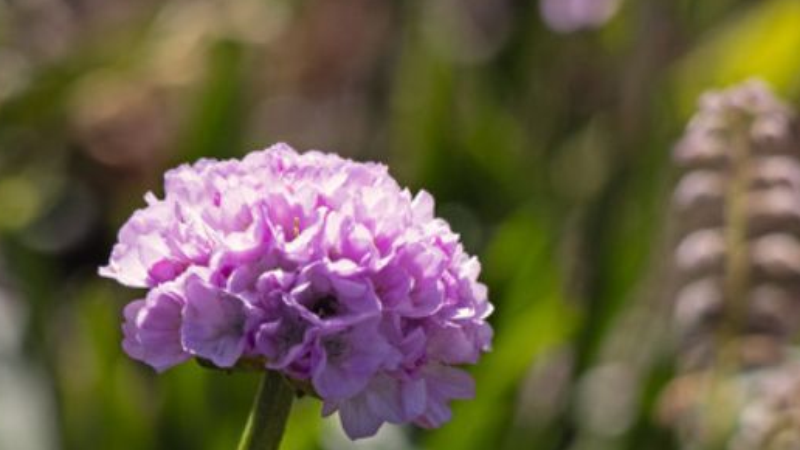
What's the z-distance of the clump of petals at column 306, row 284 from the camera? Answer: Around 192 mm.
